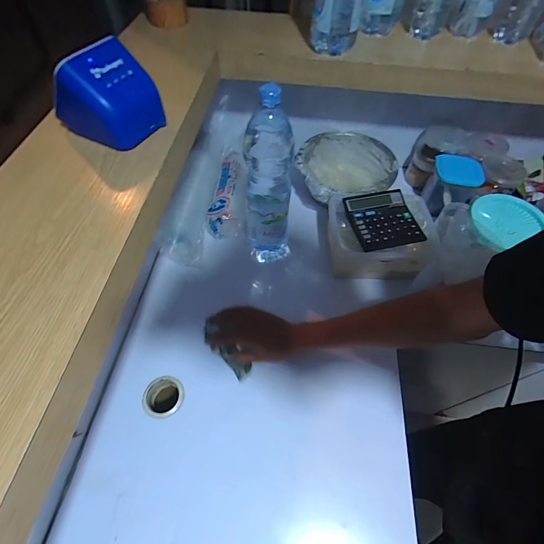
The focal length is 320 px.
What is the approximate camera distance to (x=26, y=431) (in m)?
0.244

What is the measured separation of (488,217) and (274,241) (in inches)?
16.06

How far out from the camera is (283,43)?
1.951ft

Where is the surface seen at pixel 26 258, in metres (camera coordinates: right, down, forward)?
(-0.255, -0.014, 0.329)

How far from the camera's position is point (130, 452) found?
1.614 ft

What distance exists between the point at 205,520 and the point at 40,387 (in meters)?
0.349

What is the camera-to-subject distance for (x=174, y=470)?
490mm

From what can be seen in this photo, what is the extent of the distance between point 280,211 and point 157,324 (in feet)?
1.106

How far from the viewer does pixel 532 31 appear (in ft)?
2.100

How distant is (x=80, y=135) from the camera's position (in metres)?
0.433

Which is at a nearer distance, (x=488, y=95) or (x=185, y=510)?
(x=185, y=510)

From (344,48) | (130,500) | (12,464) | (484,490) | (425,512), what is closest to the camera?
(12,464)

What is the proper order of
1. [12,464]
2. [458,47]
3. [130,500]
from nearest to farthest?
[12,464] < [130,500] < [458,47]

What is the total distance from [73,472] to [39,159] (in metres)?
0.448

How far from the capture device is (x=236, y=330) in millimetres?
557

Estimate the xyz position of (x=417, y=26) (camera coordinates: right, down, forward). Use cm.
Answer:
(29.4, -49.5, 63.8)

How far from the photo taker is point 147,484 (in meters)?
0.474

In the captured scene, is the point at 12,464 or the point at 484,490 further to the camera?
the point at 484,490

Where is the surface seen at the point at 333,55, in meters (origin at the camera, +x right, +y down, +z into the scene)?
(0.115, -0.404, 0.590)

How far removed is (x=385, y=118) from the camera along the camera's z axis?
2.405 ft

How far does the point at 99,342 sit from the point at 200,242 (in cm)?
39.7

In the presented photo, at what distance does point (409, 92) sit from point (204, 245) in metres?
0.506
